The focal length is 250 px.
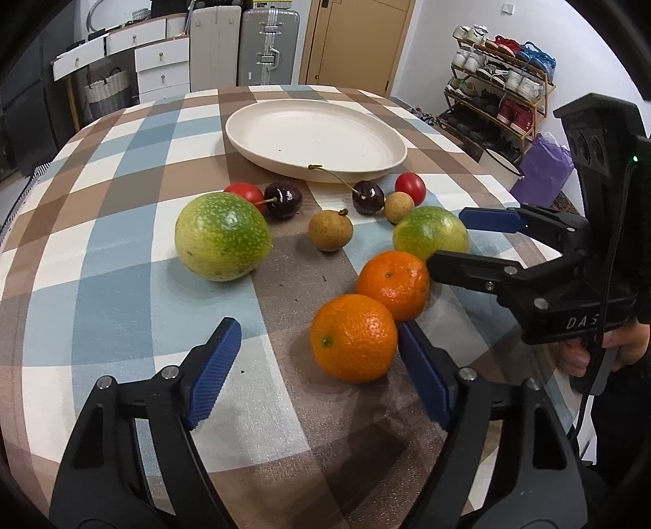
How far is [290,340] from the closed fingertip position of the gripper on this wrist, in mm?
25

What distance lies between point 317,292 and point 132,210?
0.189 meters

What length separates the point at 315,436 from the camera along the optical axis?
107mm

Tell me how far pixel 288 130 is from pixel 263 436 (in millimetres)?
332

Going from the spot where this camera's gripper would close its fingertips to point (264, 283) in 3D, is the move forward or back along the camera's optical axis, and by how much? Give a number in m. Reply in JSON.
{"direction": "forward", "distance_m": 0.034}

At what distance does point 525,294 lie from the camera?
91mm

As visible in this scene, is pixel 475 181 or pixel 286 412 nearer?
pixel 286 412

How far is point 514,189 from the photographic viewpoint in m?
1.110

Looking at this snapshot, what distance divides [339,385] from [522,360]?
163mm

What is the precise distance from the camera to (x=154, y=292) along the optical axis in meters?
0.143

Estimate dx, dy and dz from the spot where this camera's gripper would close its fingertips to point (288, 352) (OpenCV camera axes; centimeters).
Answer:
(-1.7, 2.1, 0.7)

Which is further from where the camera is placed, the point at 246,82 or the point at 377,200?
the point at 246,82

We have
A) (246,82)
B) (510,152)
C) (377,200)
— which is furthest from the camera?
(246,82)

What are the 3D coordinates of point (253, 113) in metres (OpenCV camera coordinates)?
(-0.090, -0.196, 0.298)

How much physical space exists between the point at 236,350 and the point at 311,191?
0.551 ft

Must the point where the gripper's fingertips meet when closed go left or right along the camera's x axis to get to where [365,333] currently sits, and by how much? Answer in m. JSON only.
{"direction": "right", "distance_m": 0.021}

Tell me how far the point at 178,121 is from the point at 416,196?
0.369m

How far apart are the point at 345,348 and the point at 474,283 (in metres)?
0.080

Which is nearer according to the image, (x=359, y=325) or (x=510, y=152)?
(x=359, y=325)

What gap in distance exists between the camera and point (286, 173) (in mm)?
219

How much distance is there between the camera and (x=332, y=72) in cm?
220.6

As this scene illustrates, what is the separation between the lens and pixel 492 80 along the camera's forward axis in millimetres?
988

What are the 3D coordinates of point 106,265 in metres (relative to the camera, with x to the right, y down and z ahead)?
(-0.168, 0.008, 0.146)

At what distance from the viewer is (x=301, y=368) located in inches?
5.20

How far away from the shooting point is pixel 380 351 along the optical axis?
0.105m

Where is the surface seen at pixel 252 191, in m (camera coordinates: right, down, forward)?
(-0.049, -0.049, 0.180)

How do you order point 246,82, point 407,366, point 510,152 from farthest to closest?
1. point 246,82
2. point 510,152
3. point 407,366
